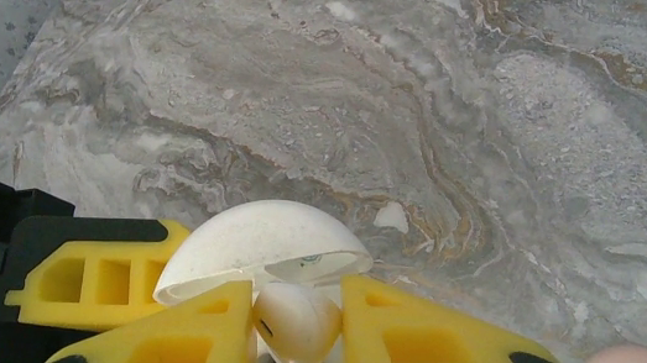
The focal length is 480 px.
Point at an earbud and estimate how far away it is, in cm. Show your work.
Pixel: (297, 321)
Edge pixels: (256, 298), (328, 352)
Size in the image = √((328 − 256)² + (352 − 298)²) = 90 px
Actual size ≈ 1.6 cm
Depth = focal length × actual size / size in the image = 480 × 1.6 / 90 = 8.5 cm
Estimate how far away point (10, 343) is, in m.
0.131
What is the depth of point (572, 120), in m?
0.268
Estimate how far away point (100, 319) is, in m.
0.113
